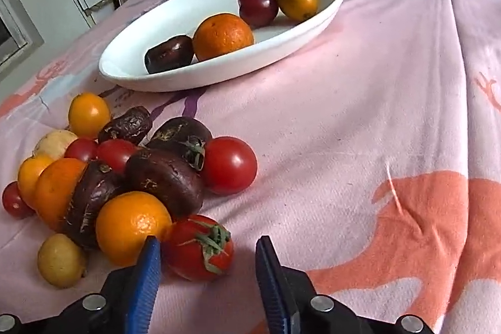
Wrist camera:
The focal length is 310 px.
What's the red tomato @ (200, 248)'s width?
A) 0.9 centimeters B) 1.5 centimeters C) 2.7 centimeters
C) 2.7 centimeters
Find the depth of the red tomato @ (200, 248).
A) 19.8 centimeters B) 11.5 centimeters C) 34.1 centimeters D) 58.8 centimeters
B) 11.5 centimeters
